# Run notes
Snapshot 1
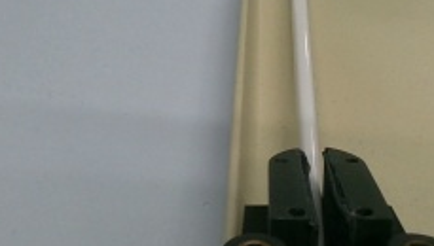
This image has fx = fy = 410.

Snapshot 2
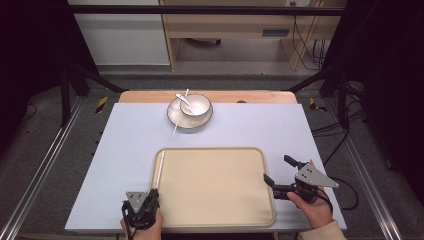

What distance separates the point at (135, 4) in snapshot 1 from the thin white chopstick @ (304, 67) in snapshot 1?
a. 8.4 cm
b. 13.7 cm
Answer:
a
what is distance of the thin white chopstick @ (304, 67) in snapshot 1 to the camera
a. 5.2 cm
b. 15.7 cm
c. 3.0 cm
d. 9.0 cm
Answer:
b
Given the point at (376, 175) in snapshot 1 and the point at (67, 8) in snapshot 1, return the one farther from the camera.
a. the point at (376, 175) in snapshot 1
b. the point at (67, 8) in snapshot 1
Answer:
b
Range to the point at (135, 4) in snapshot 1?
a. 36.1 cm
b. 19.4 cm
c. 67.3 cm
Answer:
b
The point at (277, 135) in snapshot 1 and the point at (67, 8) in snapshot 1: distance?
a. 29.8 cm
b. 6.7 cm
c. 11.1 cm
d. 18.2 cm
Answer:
c
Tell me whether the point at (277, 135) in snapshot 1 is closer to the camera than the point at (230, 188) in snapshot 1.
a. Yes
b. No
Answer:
b
